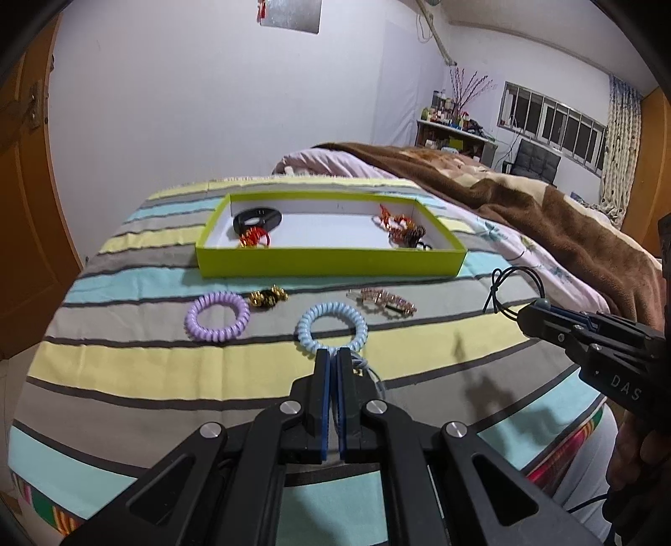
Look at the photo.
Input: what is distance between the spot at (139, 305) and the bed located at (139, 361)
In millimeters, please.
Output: 66
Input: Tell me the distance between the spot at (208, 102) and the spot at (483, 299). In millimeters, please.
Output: 1346
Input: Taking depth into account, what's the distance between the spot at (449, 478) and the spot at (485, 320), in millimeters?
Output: 208
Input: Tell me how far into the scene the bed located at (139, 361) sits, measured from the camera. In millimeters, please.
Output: 148
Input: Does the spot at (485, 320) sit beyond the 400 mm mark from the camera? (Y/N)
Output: N
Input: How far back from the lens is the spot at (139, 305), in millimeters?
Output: 189
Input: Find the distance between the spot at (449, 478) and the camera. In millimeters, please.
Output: 49
